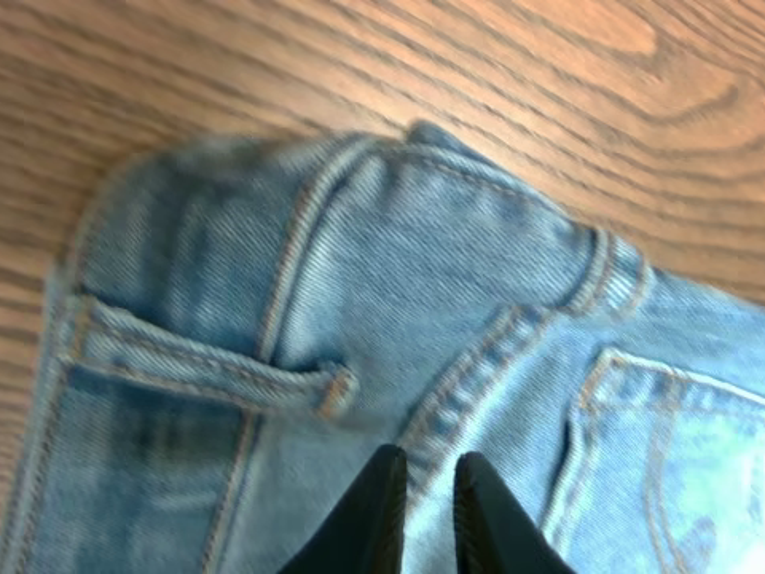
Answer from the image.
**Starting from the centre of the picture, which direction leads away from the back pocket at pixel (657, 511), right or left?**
left

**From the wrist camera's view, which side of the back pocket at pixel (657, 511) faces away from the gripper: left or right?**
right

